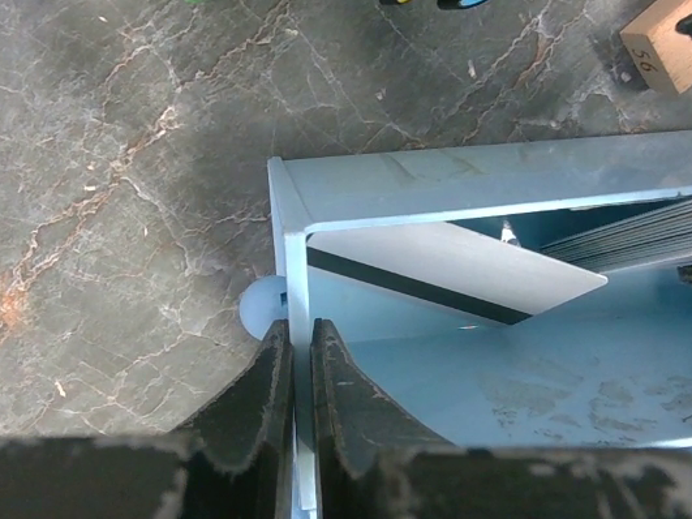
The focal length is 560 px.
Q: how far is the spot at pixel (x=163, y=359) from the spot at pixel (x=591, y=415) in real life
Roughly is fine.
A: Around 143 mm
Q: What's the as-the-crow-flies distance from the spot at pixel (x=515, y=217) to the spot at pixel (x=117, y=86)? Roughly is fine.
A: Around 137 mm
Q: What is the depth value of the spot at pixel (x=515, y=217)? Roughly is fine.
A: Around 199 mm
Q: What's the depth of the spot at pixel (x=309, y=145) in this frame? Roughly is fine.
A: Around 182 mm
Q: For this photo, is the spot at pixel (x=117, y=86) or the spot at pixel (x=64, y=324) closer to the camera?
A: The spot at pixel (x=117, y=86)
Q: What's the z-distance of the spot at pixel (x=163, y=359) from the camera? Roughly is fine.
A: Around 203 mm
Q: Can you tell if the spot at pixel (x=634, y=257) is more than 70 mm away from the camera? Return a boolean.
A: True
Q: Please report the distance between the lens and the spot at pixel (x=591, y=415). Roughly is fine.
A: Around 169 mm
